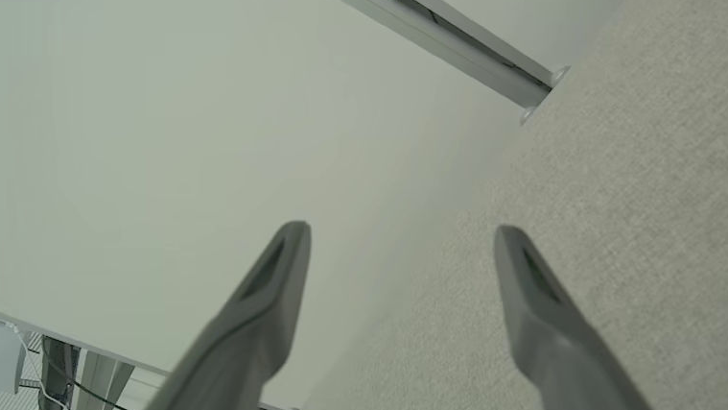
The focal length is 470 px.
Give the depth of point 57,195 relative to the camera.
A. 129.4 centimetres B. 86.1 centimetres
B.

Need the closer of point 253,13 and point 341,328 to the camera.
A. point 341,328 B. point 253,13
B.

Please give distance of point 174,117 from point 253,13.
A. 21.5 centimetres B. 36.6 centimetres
A.

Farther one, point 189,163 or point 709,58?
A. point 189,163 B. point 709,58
A.

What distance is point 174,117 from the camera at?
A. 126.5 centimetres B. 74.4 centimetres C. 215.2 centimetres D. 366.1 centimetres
B.

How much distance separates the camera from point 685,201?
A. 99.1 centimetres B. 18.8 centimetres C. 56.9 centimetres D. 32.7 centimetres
B.

